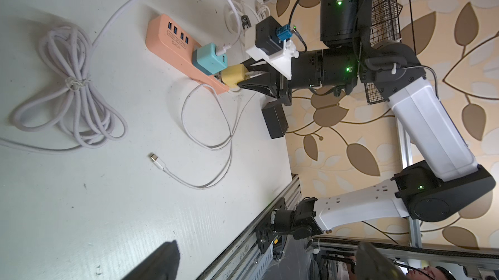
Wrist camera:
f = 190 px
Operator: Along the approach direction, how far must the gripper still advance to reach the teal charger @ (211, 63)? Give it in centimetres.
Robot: 27.8
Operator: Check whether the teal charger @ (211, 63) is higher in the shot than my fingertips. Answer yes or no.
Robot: yes
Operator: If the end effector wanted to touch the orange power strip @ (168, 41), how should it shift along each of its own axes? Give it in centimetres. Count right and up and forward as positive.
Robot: [-14.7, 9.3, 25.3]
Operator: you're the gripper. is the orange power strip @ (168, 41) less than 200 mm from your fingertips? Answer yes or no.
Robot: no
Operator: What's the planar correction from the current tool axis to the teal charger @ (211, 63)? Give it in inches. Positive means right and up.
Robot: [-3.7, 2.4]
